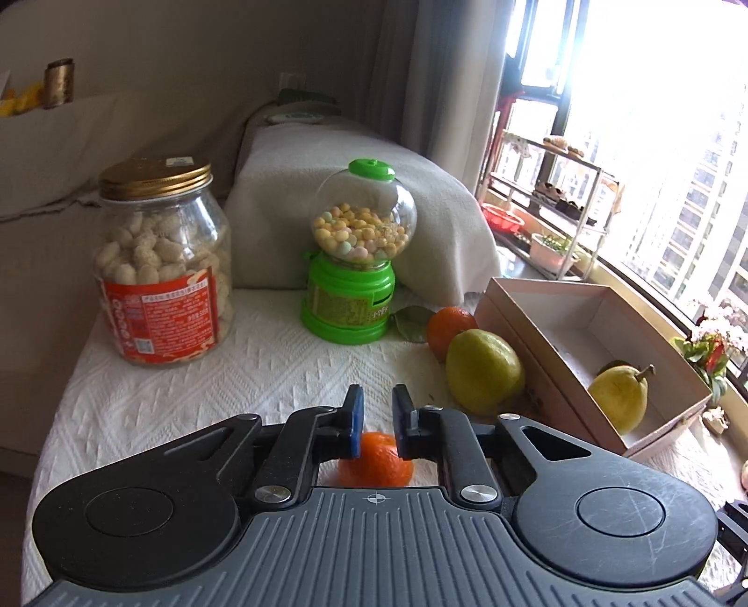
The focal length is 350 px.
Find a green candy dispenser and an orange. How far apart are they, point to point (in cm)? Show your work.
Green candy dispenser: at (364, 211), depth ≈ 26.1 cm
Orange: at (450, 321), depth ≈ 29.3 cm
Difference across the image ≈ 11.1 cm
Depth difference = 29.3 - 26.1 = 3.2 cm
Total distance = √(difference across the image² + depth difference²) = √(11.1² + 3.2²) = 11.6 cm
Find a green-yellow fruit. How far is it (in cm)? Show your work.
Position in the image: (484, 370)
Edges: (455, 398), (507, 343)
Size in the image = √((507 - 455)² + (398 - 343)²) = 76 px
Actual size ≈ 5.6 cm
Depth = focal length × actual size / size in the image = 350 × 5.6 / 76 = 25.8 cm
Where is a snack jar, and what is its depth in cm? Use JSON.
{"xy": [162, 260], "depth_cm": 20.2}
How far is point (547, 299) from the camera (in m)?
0.34
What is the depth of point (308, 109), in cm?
68.4
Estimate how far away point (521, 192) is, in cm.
208.4
